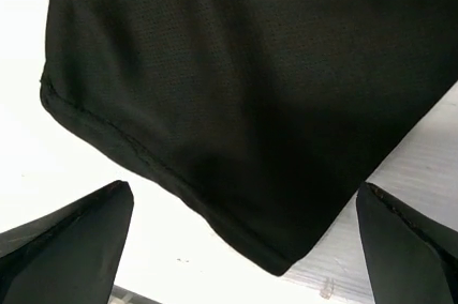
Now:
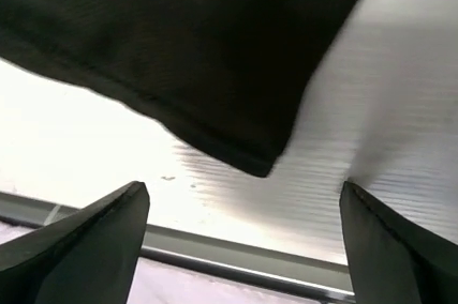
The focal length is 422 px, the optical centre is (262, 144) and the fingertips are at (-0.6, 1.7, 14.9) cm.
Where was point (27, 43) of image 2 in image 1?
[123, 141]
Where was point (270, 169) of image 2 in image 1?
[288, 269]
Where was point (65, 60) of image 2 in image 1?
[149, 159]
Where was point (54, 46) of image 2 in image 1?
[143, 148]
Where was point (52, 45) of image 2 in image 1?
[142, 147]
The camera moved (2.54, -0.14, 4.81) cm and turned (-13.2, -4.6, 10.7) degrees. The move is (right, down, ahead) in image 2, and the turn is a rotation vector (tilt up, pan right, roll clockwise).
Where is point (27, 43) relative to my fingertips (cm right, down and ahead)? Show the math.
Same point in image 1: (123, 141)
Lens distortion: small
Without the rotation = (123, 141) rotated by (13.2, 4.6, -10.7) degrees = (150, 67)
Parallax in x = 150 - 27 = 123 px
Pixels from centre = 150 - 262 = -112 px
Depth = (focal length * move right - pixels from centre * move ahead) / parallax = (422 * 2.54 - (-112) * 4.81) / 123 = (1071.88 - (-538.72)) / 123 = 1610.6 / 123 = 13.1 cm
Right of the camera = (x - centre x) * depth / focal length = (27 - 262) * 13.1 / 422 = -7.3 cm
Down from the camera = (y - centre y) * depth / focal length = (43 - 144) * 13.1 / 422 = -3.1 cm
Offset = (right, down, depth) - fingertips = (-7.3, -3.1, 13.1) - (-0.6, 1.7, 14.9) = (-6.7, -4.8, -1.8) cm
Is that point where the fingertips would close? no
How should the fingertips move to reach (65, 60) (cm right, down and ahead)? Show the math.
Same point in image 1: (149, 159)
Lens distortion: small
Without the rotation = (149, 159) rotated by (13.2, 4.6, -10.7) degrees = (179, 80)
Parallax in x = 179 - 65 = 114 px
Pixels from centre = 179 - 262 = -83 px
Depth = (focal length * move right - pixels from centre * move ahead) / parallax = (422 * 2.54 - (-83) * 4.81) / 114 = (1071.88 - (-399.23)) / 114 = 1471.11 / 114 = 12.9 cm
Right of the camera = (x - centre x) * depth / focal length = (65 - 262) * 12.9 / 422 = -6.0 cm
Down from the camera = (y - centre y) * depth / focal length = (60 - 144) * 12.9 / 422 = -2.6 cm
Offset = (right, down, depth) - fingertips = (-6.0, -2.6, 12.9) - (-0.6, 1.7, 14.9) = (-5.4, -4.3, -2.0) cm
Is that point where the fingertips would close? no
